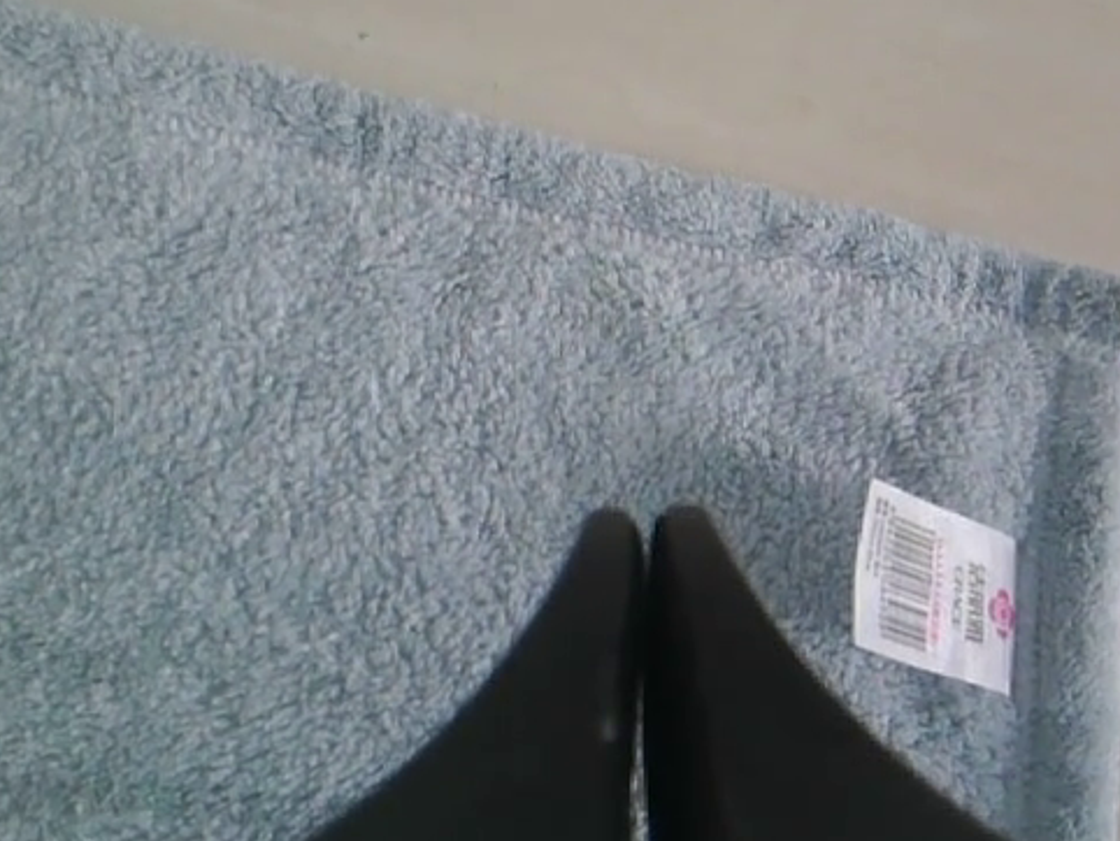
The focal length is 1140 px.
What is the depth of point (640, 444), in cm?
22.9
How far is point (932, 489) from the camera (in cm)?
23.3
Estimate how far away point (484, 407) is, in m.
0.227
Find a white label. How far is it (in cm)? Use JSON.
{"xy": [932, 579], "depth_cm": 22.0}
